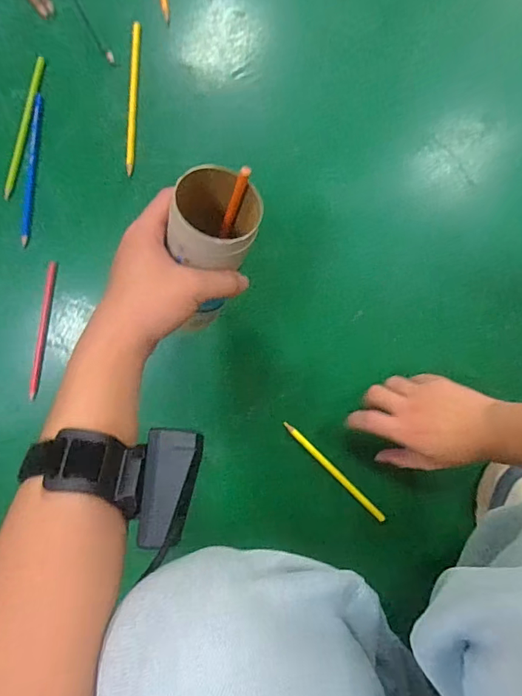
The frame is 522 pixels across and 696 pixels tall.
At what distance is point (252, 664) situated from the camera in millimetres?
211

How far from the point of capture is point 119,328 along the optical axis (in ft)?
0.99

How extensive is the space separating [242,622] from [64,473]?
0.12 meters

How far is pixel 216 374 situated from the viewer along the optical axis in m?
0.56

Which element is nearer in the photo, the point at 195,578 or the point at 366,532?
the point at 195,578

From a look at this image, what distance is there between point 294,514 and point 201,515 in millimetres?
113

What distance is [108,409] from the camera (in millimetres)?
289

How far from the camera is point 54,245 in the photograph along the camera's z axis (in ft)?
1.75

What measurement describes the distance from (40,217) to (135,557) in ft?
1.35

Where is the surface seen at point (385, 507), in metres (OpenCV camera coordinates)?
(0.151, 0.193, 0.551)

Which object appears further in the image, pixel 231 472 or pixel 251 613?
pixel 231 472

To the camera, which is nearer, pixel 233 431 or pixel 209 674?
pixel 209 674

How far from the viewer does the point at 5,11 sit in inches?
20.03

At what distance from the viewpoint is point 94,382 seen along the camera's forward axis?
287 mm

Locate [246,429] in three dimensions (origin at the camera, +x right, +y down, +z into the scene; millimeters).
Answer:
(-17, 99, 557)

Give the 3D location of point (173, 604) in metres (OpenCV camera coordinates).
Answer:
(-0.044, 0.129, 0.229)

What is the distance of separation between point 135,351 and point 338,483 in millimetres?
341

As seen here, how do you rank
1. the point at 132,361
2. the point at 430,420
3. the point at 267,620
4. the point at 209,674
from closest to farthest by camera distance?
1. the point at 209,674
2. the point at 267,620
3. the point at 132,361
4. the point at 430,420

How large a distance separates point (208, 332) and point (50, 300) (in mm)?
188

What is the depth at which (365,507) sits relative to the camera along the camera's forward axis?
0.55m

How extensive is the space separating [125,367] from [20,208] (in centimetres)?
34.6

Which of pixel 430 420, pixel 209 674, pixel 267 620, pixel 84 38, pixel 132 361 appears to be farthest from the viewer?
pixel 84 38

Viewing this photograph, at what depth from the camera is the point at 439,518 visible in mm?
549
